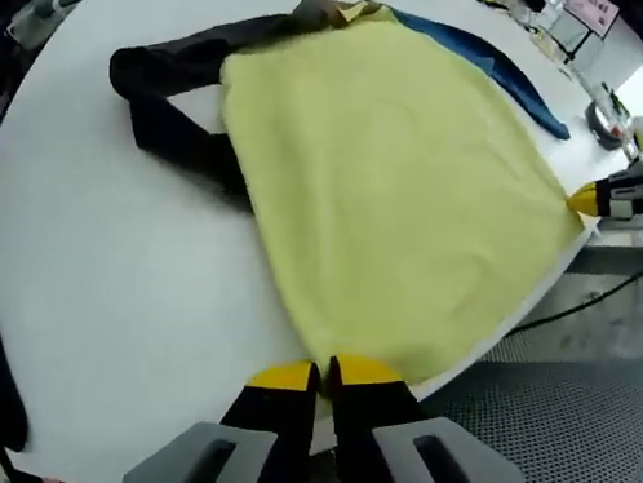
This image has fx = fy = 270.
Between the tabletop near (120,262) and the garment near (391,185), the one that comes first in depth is the tabletop.
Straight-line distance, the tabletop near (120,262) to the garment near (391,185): 17.4 centimetres.
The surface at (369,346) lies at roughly 13.0 centimetres from the camera.
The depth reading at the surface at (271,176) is 15.3 centimetres.
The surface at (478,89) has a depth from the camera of 26.7 centimetres.
